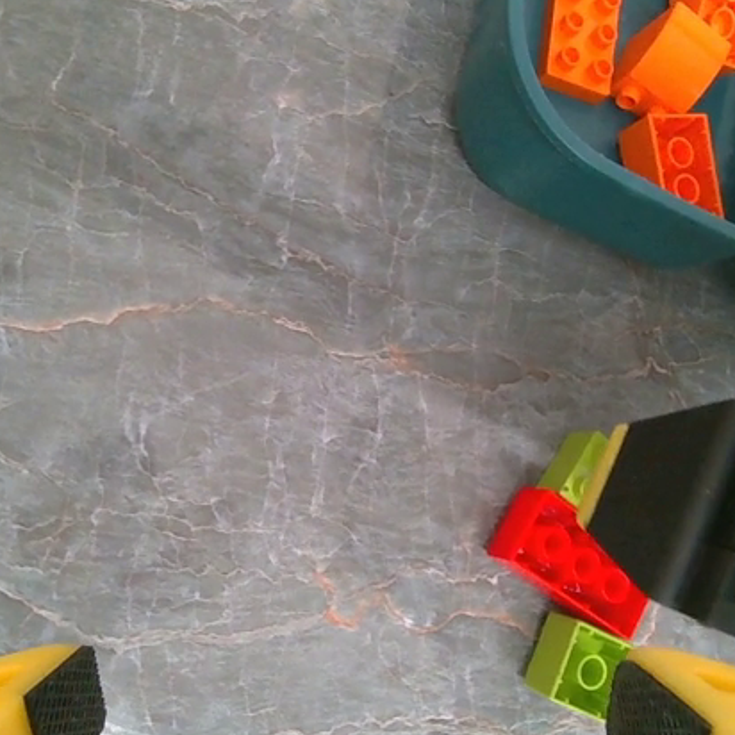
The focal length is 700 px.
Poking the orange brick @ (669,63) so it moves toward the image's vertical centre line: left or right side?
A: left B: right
B: right
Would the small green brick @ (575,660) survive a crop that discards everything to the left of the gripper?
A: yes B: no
A: yes
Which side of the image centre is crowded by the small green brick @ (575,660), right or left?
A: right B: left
A: right
